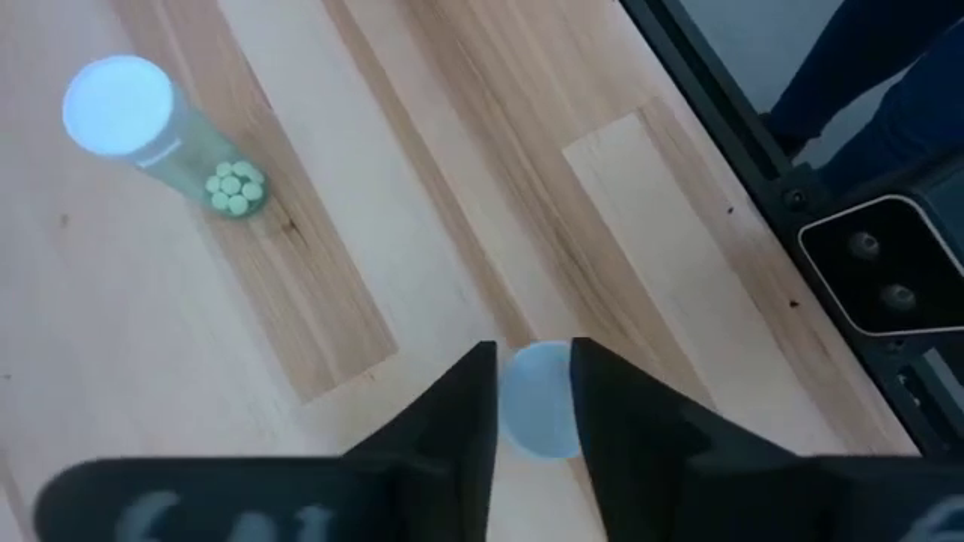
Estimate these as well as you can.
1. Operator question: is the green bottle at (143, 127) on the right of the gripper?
no
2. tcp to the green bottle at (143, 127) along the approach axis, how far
2.7 centimeters
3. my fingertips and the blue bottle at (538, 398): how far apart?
0.8 centimeters
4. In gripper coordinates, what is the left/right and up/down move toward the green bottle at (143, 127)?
9.4 centimeters to the left, 4.9 centimeters up
